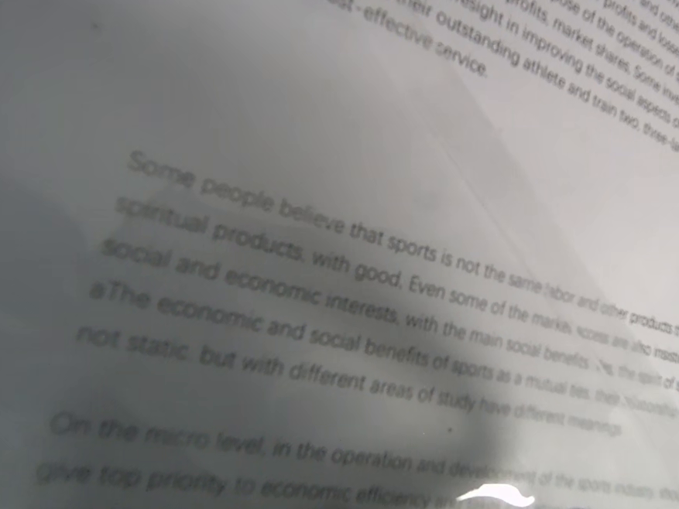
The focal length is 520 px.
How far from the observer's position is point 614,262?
0.365 ft

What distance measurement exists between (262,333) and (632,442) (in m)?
0.089

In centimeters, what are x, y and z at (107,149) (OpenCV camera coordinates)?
(-3.4, -1.5, 8.9)

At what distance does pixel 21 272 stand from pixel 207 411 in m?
0.032

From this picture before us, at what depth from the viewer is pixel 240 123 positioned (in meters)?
0.094

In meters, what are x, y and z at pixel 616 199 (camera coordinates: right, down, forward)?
(0.065, -0.012, 0.111)

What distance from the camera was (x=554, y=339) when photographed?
0.108 m

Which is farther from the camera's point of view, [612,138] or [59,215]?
[612,138]

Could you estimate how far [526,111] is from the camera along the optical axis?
4.17 inches

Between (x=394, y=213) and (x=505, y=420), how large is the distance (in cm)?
4.7

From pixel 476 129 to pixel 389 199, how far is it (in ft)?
0.077

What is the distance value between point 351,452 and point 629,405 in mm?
67

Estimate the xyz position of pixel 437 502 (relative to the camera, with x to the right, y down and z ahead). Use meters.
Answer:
(0.020, 0.046, 0.102)

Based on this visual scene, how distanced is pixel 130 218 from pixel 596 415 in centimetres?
10.0

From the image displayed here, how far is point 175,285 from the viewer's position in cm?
9.1

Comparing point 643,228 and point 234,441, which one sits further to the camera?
point 643,228

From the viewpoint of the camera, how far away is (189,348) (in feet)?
0.301

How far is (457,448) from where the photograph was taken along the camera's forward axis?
0.103 meters

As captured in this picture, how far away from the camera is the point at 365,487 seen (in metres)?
0.098

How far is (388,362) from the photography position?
99 mm
